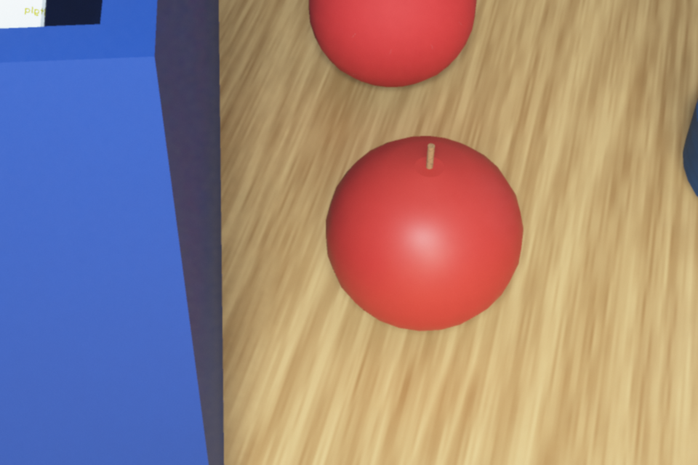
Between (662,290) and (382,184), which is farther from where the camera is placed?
(662,290)

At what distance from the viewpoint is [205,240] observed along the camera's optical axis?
0.371 m

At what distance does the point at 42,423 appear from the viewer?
0.309 metres

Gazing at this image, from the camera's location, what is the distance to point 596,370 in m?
0.450

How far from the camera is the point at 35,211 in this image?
25.3 cm

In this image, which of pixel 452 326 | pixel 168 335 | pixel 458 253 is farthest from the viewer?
pixel 452 326

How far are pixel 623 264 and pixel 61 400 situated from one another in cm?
26.5

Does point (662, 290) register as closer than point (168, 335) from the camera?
No

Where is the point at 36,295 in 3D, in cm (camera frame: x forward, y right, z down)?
(27.3, -7.2, 1.5)

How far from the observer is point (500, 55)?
58.3cm

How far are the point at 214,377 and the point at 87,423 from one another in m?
0.076

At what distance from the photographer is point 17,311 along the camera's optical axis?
0.906 feet

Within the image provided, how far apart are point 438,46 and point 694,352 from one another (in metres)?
0.174

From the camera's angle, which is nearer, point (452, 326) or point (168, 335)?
point (168, 335)

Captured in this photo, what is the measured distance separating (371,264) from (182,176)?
0.148 metres

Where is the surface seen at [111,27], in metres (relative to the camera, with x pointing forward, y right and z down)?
(0.232, -0.047, -0.040)

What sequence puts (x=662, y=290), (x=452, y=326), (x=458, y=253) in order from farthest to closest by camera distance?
(x=662, y=290)
(x=452, y=326)
(x=458, y=253)

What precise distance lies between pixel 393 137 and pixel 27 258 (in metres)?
0.296

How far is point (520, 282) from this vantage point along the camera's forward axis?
48.0cm

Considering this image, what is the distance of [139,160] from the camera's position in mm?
245

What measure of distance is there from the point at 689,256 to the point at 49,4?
1.113 ft

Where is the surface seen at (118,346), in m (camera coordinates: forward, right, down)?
(0.289, -0.056, 0.028)

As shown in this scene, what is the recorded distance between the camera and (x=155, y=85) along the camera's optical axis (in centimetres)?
23.1
